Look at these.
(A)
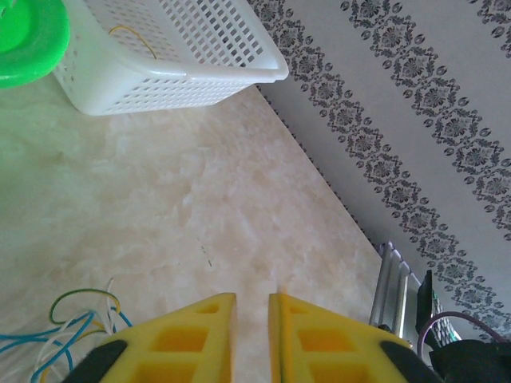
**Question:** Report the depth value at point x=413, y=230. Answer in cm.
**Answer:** 59.1 cm

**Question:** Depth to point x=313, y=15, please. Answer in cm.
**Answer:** 53.8 cm

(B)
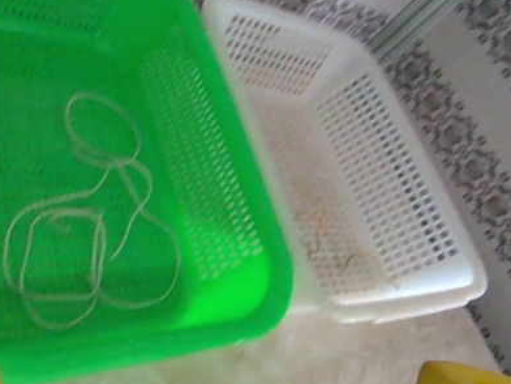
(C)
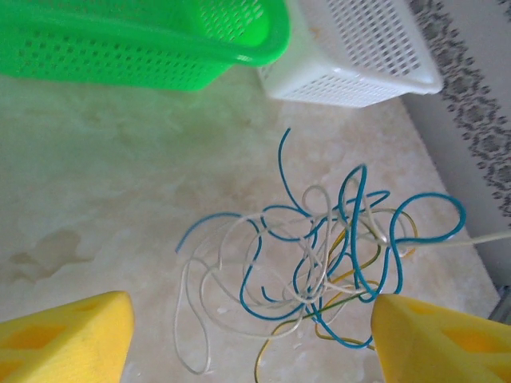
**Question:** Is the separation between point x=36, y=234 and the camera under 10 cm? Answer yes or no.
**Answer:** no

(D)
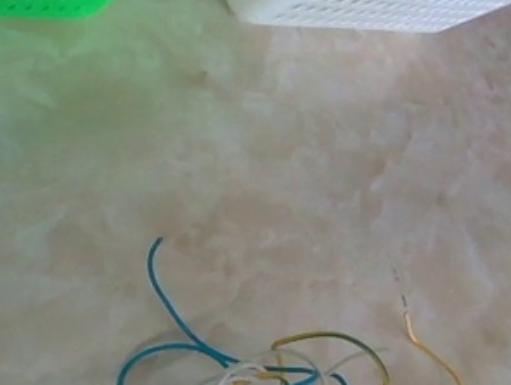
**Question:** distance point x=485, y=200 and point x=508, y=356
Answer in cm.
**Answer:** 10.2 cm

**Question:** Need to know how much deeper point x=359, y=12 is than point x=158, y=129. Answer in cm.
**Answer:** 7.2 cm

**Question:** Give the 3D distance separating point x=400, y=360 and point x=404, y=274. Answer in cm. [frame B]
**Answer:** 9.2 cm

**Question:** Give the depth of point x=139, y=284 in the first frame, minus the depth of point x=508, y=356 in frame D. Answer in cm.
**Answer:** -14.4 cm

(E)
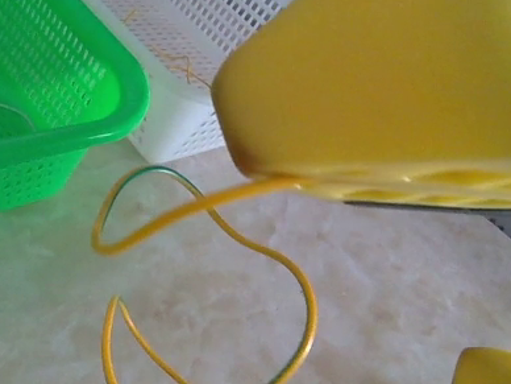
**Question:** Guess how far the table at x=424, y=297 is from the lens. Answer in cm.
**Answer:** 47.4 cm

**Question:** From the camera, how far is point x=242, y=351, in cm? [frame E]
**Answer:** 34.4 cm

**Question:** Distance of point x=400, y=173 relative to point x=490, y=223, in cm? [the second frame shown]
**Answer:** 21.9 cm

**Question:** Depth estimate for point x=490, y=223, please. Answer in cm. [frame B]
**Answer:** 75.0 cm

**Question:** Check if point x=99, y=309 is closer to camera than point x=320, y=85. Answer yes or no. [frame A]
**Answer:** yes

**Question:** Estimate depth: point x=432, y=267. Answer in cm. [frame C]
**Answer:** 44.0 cm

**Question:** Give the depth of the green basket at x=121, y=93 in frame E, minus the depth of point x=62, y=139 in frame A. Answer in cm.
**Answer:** 7.6 cm

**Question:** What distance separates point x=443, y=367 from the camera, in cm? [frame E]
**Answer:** 42.2 cm

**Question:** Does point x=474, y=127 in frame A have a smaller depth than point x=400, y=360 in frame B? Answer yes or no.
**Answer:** yes

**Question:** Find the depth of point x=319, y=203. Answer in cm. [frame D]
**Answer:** 34.9 cm

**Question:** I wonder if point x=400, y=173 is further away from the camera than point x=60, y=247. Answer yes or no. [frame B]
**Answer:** yes

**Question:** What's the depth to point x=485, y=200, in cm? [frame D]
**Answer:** 43.6 cm

